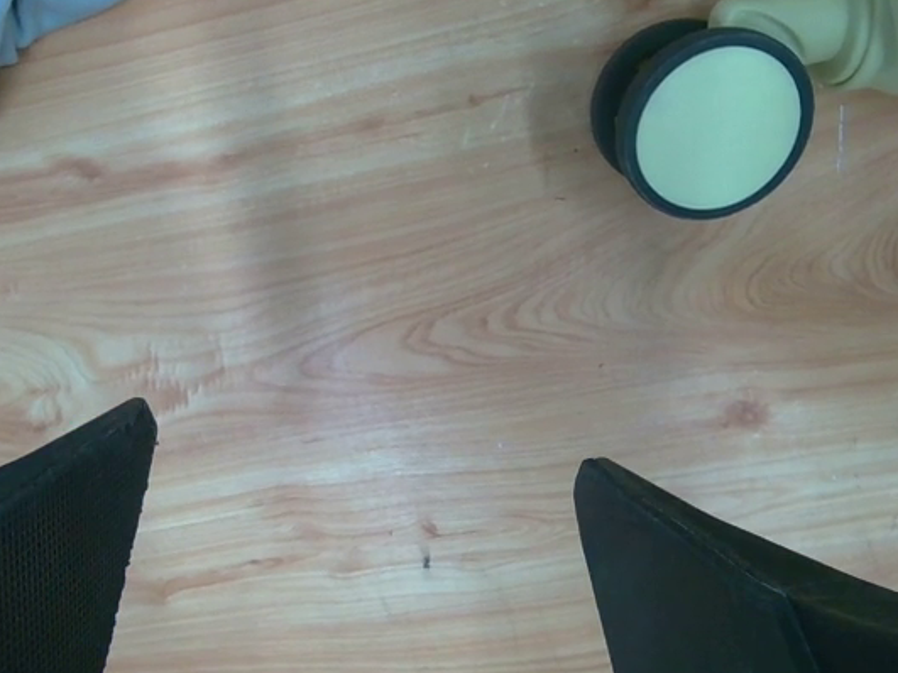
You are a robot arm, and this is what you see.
Edge to edge, the caster wheel near x=704, y=105 spans 6.8 centimetres.
In this image, the depth of the caster wheel near x=704, y=105 is roughly 20.7 centimetres.
